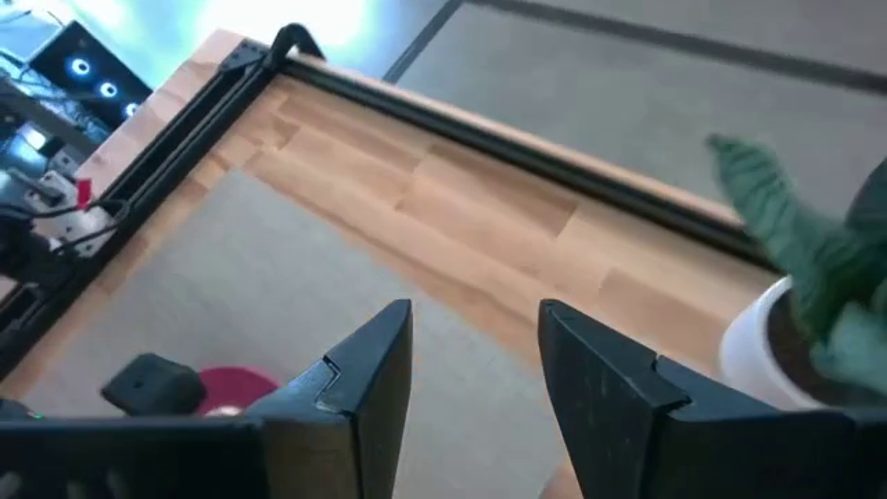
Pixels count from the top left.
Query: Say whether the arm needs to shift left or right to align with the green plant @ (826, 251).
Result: Right
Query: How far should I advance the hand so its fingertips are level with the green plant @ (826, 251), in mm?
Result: Approx. 101 mm
